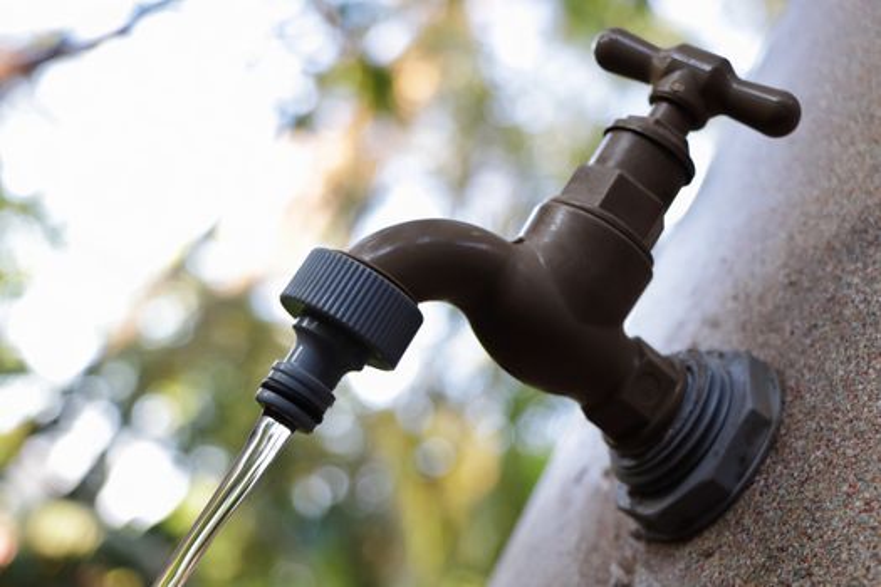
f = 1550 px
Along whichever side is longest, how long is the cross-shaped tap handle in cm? 5.8
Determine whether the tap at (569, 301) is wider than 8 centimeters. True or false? True.
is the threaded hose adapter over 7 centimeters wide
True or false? False.
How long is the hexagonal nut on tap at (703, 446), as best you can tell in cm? 5.6
